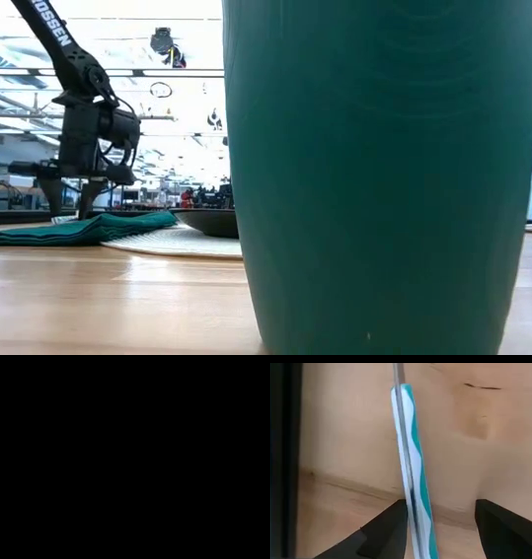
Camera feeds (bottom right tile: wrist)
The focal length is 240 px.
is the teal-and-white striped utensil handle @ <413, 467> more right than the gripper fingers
nope

